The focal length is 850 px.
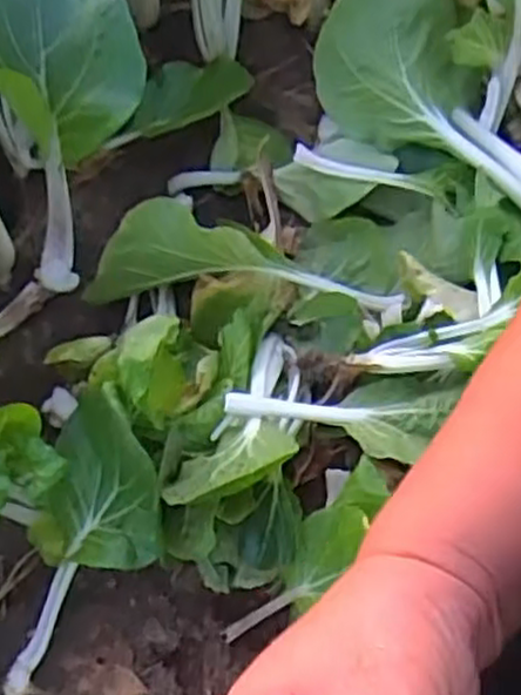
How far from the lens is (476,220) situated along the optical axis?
61.6cm

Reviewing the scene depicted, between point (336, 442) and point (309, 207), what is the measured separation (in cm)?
20.9

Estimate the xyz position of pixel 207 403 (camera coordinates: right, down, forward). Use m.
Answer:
(-0.037, 0.040, 0.588)

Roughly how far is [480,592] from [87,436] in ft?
1.109

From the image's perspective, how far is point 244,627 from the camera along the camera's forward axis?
0.565 metres

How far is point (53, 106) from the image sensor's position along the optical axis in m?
0.618

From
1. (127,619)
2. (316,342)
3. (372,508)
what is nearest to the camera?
(372,508)

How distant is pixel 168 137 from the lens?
2.415 feet

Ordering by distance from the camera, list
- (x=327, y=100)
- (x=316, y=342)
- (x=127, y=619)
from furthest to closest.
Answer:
(x=327, y=100)
(x=316, y=342)
(x=127, y=619)

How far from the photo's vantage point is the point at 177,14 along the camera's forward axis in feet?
2.793

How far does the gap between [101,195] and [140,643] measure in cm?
39.0

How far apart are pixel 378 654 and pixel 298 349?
413 mm

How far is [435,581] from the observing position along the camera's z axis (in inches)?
10.27

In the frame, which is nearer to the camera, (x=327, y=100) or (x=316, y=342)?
(x=316, y=342)

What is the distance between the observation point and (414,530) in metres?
0.277

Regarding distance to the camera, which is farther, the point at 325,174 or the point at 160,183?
the point at 160,183

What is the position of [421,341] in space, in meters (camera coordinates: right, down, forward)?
(0.115, -0.004, 0.599)

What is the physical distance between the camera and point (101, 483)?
21.82 inches

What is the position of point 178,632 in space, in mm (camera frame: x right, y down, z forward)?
(-56, 198, 576)

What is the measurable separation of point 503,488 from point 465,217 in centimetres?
37.0

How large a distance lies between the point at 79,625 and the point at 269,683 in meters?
0.367

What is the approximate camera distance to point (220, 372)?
24.17 inches
